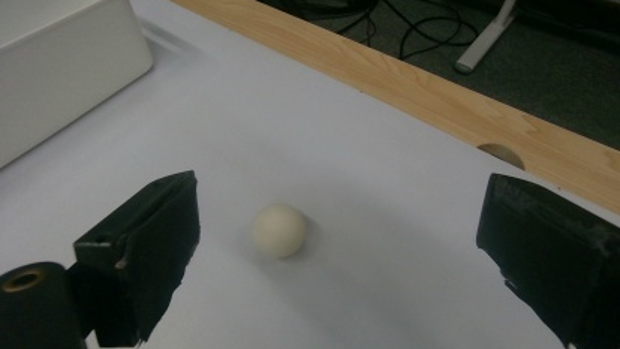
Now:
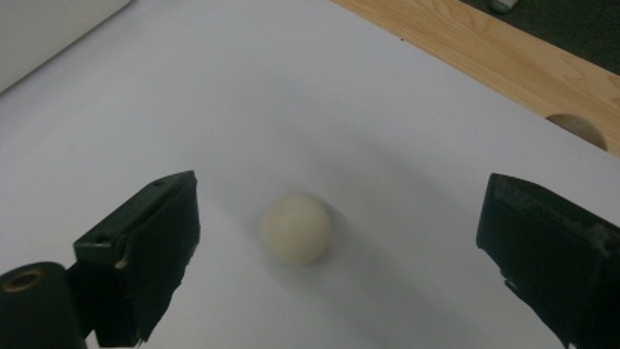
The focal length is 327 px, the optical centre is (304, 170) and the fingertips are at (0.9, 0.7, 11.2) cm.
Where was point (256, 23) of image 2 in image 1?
[247, 84]
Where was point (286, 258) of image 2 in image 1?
[271, 254]
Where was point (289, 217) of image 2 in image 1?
[272, 218]
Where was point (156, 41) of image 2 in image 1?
[167, 100]
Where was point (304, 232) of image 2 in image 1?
[284, 228]
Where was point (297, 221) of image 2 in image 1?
[278, 220]
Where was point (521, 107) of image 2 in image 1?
[455, 138]
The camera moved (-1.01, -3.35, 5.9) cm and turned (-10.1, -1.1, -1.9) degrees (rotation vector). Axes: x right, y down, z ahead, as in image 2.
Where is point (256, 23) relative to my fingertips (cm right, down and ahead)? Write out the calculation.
In image 1: (247, 84)
Lens distortion: small
Corrected for the turn = (247, 84) rotated by (10.1, 1.1, 1.9) degrees = (254, 17)
Disparity in y = 17 - 23 = -6 px, too small to triangulate
Depth by eye ≈ 28.5 cm
Right of the camera = (x - centre x) × depth / focal length = (256 - 304) × 28.5 / 327 = -4.2 cm
Down from the camera = (y - centre y) × depth / focal length = (23 - 170) × 28.5 / 327 = -12.8 cm
From the fingertips = (right, down, depth) - fingertips = (-4.2, -12.8, 28.5) - (0.9, 0.7, 11.2) = (-5.1, -13.5, 17.3) cm
Between the fingers? no
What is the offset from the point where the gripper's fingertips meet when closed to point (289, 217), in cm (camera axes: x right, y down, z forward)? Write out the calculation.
In image 1: (272, 218)
Lens distortion: small
Corrected for the turn = (272, 218) rotated by (10.1, 1.1, 1.9) degrees = (278, 159)
Disparity in y = 159 - 217 = -58 px
Pixels from centre = 159 - 170 = -11 px
Depth = (focal length × move down - pixels from centre × move ahead) / disparity = (327 × (-3.35) - (-11) × 5.9) / (-58) = (-1095.45 - (-64.9)) / (-58) = -1030.55 / (-58) = 17.8 cm
Right of the camera = (x - centre x) × depth / focal length = (289 - 304) × 17.8 / 327 = -0.8 cm
Down from the camera = (y - centre y) × depth / focal length = (217 - 170) × 17.8 / 327 = 2.6 cm
From the fingertips = (right, down, depth) - fingertips = (-0.8, 2.6, 17.8) - (0.9, 0.7, 11.2) = (-1.7, 1.9, 6.6) cm
Between the fingers? no
